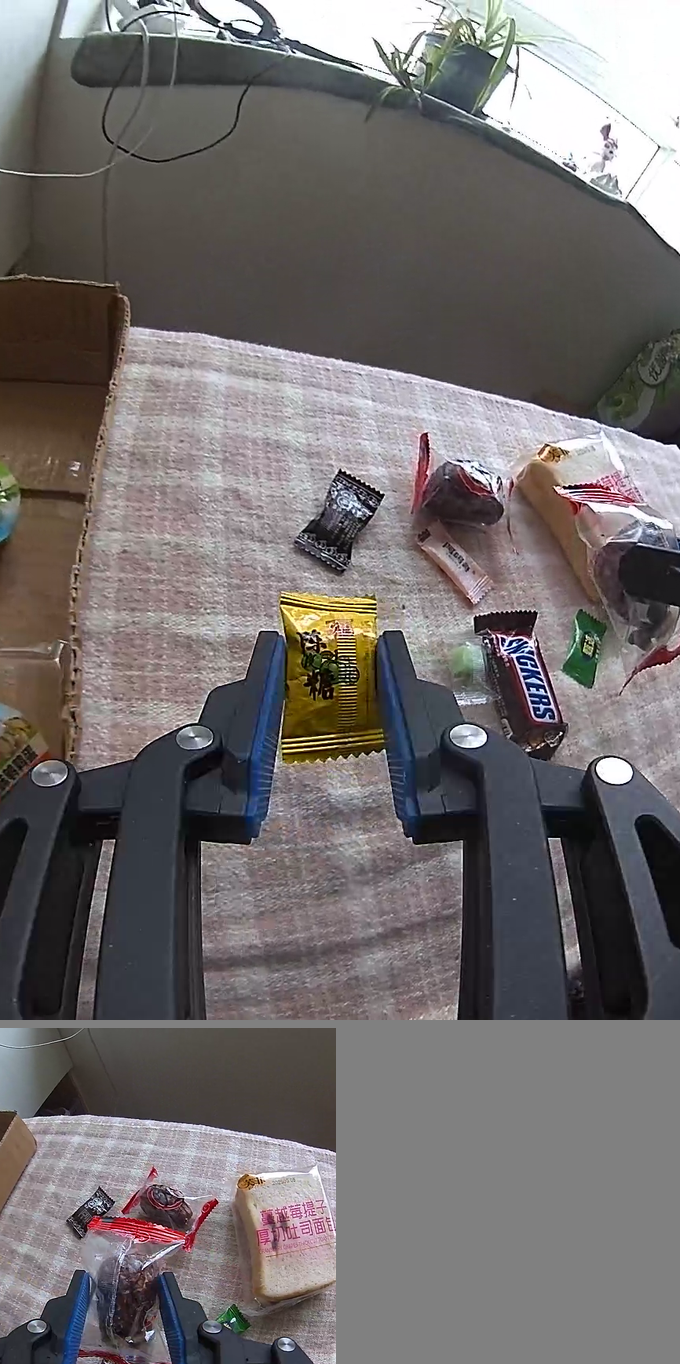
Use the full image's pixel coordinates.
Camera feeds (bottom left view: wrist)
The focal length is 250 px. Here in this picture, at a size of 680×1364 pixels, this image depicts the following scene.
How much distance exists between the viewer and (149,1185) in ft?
0.80

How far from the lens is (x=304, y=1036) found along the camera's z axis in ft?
1.45

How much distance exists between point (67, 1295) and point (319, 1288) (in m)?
0.18

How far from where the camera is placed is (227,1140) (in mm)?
288

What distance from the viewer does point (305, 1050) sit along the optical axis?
47.3 cm

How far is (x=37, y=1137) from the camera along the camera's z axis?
326mm

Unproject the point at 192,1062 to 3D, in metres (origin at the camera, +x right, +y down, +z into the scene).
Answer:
(0.077, -0.343, 0.592)

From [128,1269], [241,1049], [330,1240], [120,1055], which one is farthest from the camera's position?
[120,1055]

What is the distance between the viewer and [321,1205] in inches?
7.44

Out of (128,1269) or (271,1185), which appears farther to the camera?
(271,1185)

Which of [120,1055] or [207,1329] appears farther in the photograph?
[120,1055]

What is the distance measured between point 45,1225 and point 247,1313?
0.22 meters

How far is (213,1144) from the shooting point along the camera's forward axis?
28.6cm

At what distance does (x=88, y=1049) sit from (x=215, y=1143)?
54.5 centimetres

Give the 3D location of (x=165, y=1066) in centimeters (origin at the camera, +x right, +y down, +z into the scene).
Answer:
(0.6, -34.4, 61.7)

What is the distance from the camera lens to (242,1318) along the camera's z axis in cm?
18.5

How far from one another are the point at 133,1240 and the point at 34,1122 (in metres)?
0.32
